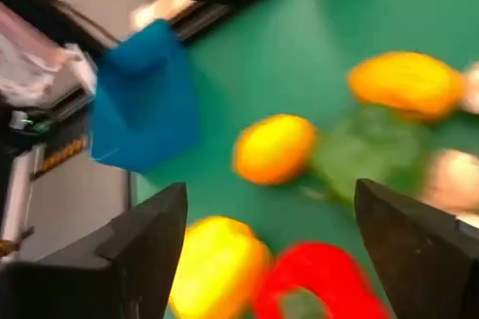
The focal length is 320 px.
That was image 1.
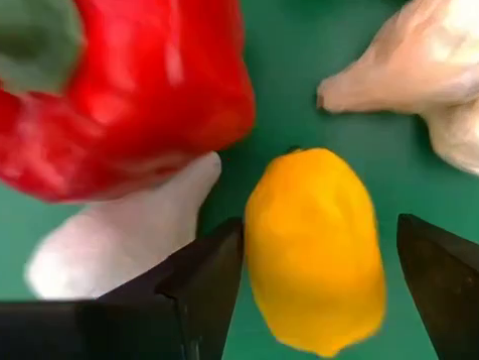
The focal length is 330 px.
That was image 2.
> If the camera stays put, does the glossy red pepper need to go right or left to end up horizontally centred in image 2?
Right
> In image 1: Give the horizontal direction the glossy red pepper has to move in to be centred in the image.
Left
